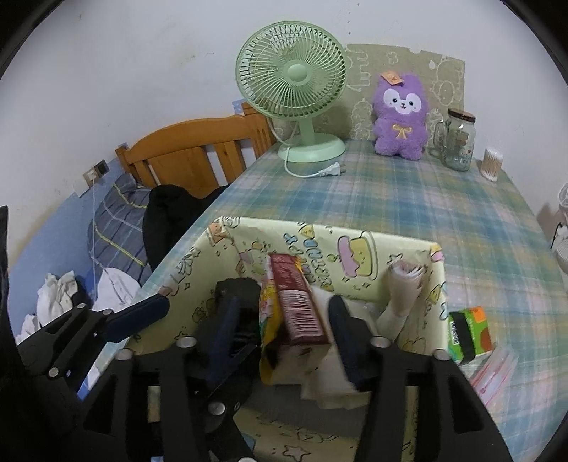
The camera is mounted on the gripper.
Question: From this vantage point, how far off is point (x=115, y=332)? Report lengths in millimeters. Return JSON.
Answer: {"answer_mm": 98}

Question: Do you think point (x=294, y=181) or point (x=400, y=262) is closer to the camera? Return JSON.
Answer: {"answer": "point (x=400, y=262)"}

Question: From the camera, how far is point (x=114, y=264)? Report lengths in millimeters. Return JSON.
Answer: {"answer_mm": 678}

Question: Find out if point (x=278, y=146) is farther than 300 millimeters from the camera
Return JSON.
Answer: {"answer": true}

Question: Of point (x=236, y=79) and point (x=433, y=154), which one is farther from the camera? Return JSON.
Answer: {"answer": "point (x=433, y=154)"}

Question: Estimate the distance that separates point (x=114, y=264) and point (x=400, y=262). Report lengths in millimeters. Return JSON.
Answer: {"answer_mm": 924}

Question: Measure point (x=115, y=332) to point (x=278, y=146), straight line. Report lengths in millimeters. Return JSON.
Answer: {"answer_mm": 596}

